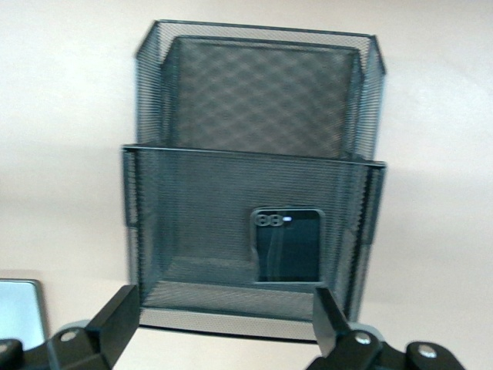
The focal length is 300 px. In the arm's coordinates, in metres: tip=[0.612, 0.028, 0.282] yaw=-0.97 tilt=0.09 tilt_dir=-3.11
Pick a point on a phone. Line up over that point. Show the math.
Phone: pixel (286, 245)
Where the gripper would land: (248, 191)
Offset right in the picture ~ 0.045 m
Offset up in the picture ~ -0.028 m
Picture right, in the arm's axes = (cos(yaw), sin(yaw)) = (cos(-0.97), sin(-0.97)) = (0.565, -0.825)
Picture up, in the arm's axes = (-sin(yaw), cos(yaw)) = (0.825, 0.565)
Move = offset right * picture right + offset up * picture up = 0.045 * (0.565, -0.825) + (-0.028) * (0.825, 0.565) = (0.002, -0.053) m
Target = tip + move = (0.612, 0.028) + (0.002, -0.053) = (0.614, -0.025) m
Length of the move = sqrt(0.002**2 + (-0.053)**2) = 0.053 m
Lined up before the move (within 0.02 m)? 0.053 >= 0.02, so no
